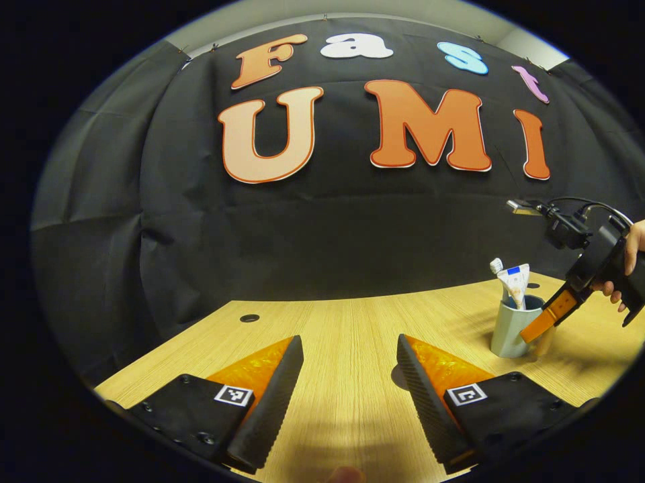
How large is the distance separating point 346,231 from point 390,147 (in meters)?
0.271

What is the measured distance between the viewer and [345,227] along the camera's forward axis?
0.535 meters

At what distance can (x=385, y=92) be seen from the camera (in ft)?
1.414

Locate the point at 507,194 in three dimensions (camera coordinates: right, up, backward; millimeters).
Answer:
(567, 174, -470)

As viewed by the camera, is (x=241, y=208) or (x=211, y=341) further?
(x=241, y=208)

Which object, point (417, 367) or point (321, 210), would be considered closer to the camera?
point (417, 367)

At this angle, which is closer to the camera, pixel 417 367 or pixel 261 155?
pixel 417 367

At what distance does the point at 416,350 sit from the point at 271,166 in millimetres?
526

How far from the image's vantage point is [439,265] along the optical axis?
546 mm

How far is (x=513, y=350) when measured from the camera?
0.185 meters

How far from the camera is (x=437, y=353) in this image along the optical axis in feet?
0.319

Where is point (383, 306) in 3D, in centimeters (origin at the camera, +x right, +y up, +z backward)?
(15.5, -19.3, -52.1)

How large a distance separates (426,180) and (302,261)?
40.8 centimetres

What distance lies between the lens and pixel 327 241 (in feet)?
1.792

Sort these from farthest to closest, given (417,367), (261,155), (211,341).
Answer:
(261,155)
(211,341)
(417,367)

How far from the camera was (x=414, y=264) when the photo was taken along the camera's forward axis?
54.9cm

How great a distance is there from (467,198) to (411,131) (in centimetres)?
26.2

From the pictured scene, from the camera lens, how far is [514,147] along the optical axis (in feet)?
1.361

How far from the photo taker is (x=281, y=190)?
20.53 inches

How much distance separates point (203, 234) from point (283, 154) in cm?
33.5

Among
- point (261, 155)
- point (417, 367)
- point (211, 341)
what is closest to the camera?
point (417, 367)

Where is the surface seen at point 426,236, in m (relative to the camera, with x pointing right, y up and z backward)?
(0.279, 0.017, -0.528)

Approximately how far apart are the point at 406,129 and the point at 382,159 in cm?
12.5
